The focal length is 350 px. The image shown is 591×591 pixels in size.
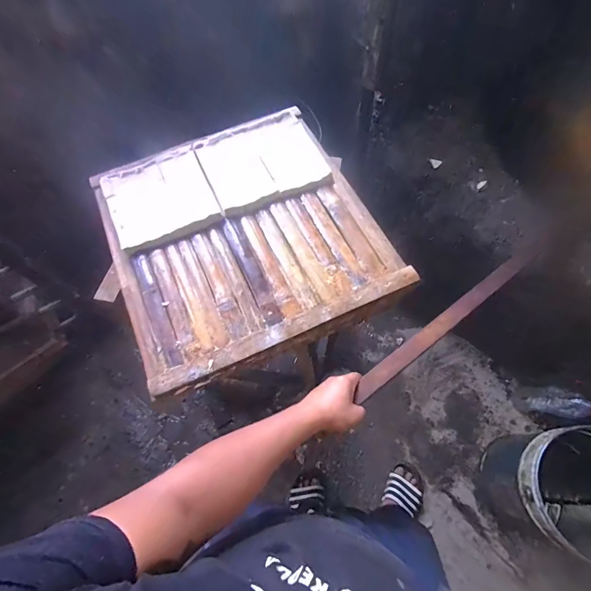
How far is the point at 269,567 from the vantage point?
300 mm

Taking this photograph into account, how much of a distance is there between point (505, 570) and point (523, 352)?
685mm

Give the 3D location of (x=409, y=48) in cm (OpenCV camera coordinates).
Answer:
(32.6, -70.5, 99.6)

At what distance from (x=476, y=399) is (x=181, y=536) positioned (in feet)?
4.01

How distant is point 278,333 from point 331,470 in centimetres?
87.8

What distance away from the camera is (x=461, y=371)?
1326 mm

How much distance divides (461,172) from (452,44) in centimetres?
33.1

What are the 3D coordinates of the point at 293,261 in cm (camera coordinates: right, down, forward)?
(-0.4, -7.1, 74.0)

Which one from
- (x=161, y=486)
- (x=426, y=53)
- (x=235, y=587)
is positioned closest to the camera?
(x=235, y=587)

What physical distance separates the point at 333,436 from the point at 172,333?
35.50 inches

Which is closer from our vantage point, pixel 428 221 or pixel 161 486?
pixel 161 486

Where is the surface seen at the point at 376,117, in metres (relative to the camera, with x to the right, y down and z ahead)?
(0.266, -0.585, 1.145)

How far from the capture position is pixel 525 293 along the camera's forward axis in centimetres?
120.9

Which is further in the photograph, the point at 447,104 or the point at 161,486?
the point at 447,104

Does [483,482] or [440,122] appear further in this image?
[483,482]

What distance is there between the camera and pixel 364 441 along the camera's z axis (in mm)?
1324

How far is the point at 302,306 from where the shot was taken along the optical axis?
68.2 centimetres

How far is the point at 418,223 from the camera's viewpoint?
1159mm

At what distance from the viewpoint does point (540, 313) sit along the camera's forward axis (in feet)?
3.86

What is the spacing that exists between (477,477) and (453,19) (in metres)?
1.37

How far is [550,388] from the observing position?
43.26 inches

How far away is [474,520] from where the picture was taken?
1.15 m

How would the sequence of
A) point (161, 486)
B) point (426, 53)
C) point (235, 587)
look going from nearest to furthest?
1. point (235, 587)
2. point (161, 486)
3. point (426, 53)
